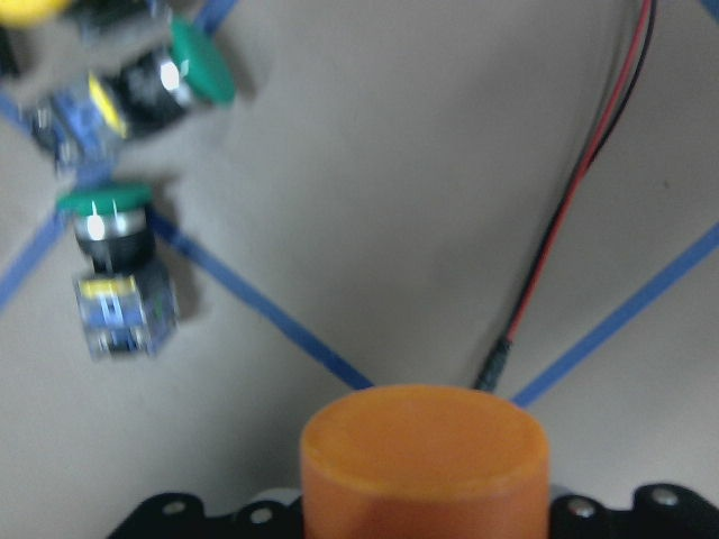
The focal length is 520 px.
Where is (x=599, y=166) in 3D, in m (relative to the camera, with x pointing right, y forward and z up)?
(0.110, 0.241, 0.048)

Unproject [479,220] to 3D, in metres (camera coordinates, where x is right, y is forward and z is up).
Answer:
(0.056, 0.249, 0.024)

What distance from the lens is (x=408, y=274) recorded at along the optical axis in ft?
0.846

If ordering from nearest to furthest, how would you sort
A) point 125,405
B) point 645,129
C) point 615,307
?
point 645,129 < point 615,307 < point 125,405

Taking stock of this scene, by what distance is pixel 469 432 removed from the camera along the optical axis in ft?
0.394

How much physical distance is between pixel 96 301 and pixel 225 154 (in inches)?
3.41

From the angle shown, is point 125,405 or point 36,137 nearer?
point 36,137

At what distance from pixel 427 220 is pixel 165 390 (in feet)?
0.542

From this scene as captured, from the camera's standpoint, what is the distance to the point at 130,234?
0.227 m

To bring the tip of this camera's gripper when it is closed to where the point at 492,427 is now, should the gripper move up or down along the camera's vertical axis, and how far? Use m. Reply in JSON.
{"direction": "up", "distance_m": 0.021}

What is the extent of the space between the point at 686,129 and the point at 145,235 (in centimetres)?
24.9

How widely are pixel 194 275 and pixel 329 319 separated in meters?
0.071

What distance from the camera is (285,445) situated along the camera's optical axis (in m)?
0.289

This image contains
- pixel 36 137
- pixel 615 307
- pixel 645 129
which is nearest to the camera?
pixel 36 137

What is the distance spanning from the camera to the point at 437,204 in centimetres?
24.7

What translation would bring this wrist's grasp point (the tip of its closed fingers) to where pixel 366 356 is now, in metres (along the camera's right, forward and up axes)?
(-0.010, 0.112, 0.013)

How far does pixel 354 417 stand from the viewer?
0.416ft

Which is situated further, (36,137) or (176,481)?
(176,481)

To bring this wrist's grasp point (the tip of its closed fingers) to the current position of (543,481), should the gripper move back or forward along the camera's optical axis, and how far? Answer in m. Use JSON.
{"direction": "back", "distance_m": 0.052}

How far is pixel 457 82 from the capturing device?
0.755ft

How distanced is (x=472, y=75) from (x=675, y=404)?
0.671 ft

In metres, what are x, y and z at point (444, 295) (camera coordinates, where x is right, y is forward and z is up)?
(0.041, 0.261, -0.012)

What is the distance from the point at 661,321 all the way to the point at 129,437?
0.290m

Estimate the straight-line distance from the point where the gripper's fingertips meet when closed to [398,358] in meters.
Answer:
0.113

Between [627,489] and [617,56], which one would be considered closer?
[617,56]

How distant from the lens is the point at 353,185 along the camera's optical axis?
24.5 centimetres

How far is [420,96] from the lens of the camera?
0.232 m
